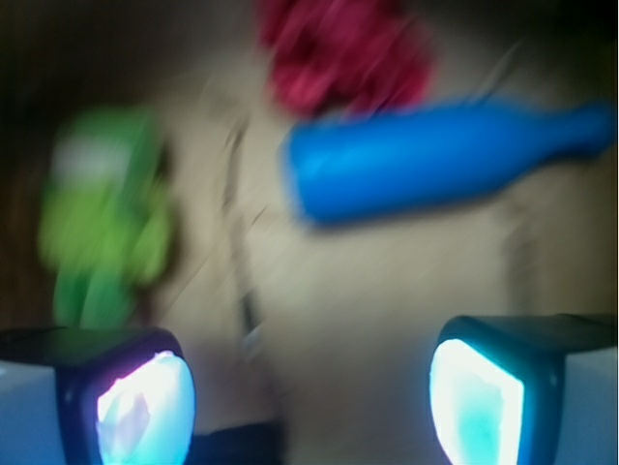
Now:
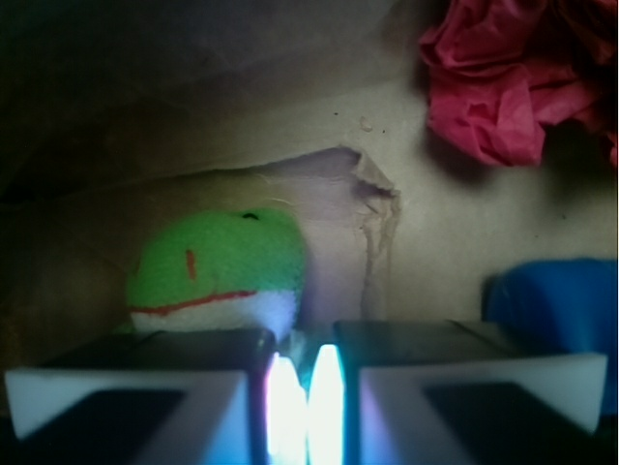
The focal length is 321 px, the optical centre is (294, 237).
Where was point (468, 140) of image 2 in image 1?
[290, 86]
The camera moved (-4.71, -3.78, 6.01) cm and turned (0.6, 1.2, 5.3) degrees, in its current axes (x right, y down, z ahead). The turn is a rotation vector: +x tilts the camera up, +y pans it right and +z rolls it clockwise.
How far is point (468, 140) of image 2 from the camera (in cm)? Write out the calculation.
Match in image 1: (290, 86)
Lens distortion: small
With the camera's turn undone = (290, 86) rotated by (-0.6, -1.2, -5.3) degrees = (270, 91)
Shift in x = 270 - 468 = -198 px
Pixels from centre = 270 - 294 = -24 px
Depth = (focal length · move right - pixels from centre · move ahead) / shift = (321 · (-4.71) - (-24) · 6.01) / (-198) = (-1511.91 - (-144.24)) / (-198) = -1367.67 / (-198) = 6.9 cm
